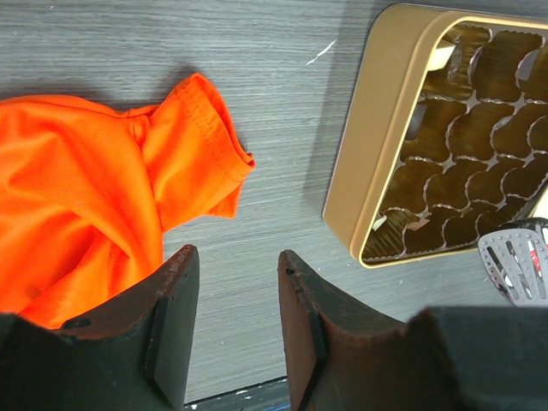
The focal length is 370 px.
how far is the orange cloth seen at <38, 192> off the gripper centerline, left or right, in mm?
112 left
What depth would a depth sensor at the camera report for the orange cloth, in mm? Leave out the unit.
205
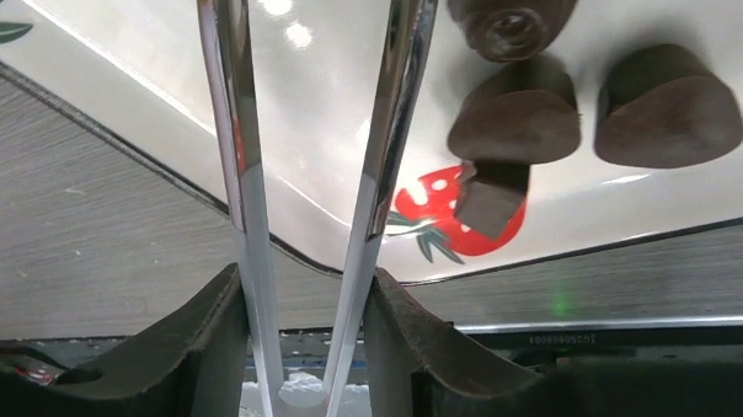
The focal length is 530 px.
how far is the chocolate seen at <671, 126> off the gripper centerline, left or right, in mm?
88 right
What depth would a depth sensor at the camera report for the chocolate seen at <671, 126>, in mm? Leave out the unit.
125
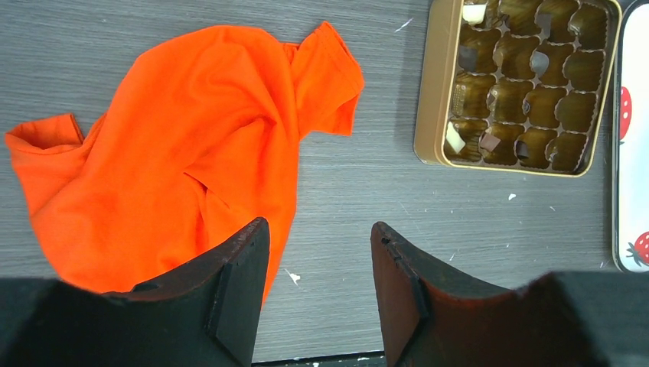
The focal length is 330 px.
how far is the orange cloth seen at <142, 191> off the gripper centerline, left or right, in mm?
168 left
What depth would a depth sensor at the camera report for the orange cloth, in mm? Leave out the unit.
308
